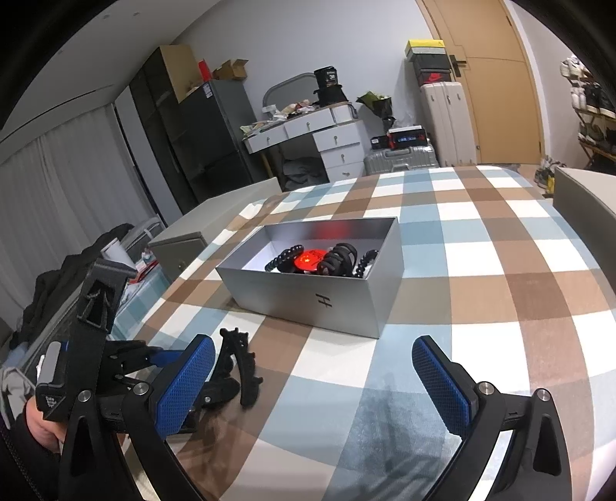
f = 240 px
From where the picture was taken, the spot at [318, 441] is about 13 cm away.
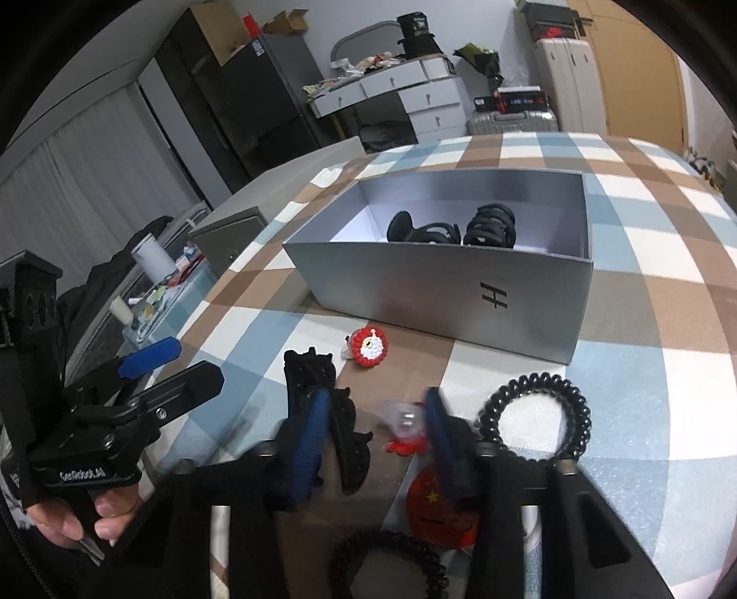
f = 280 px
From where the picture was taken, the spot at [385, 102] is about 164 cm away.
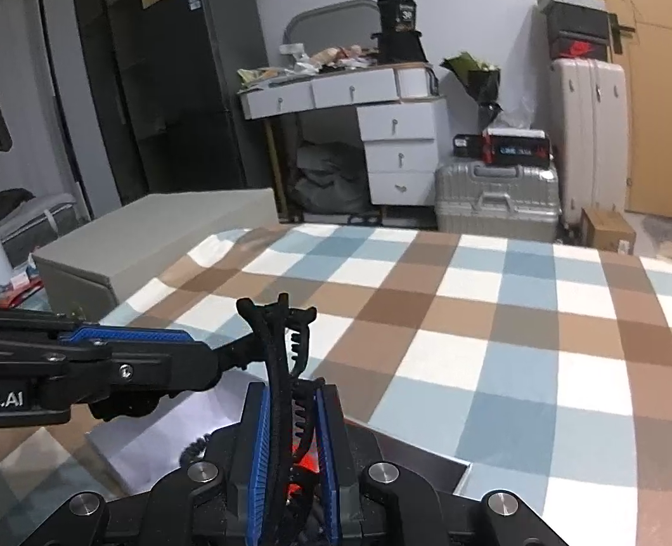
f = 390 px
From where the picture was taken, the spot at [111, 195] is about 267 cm away.
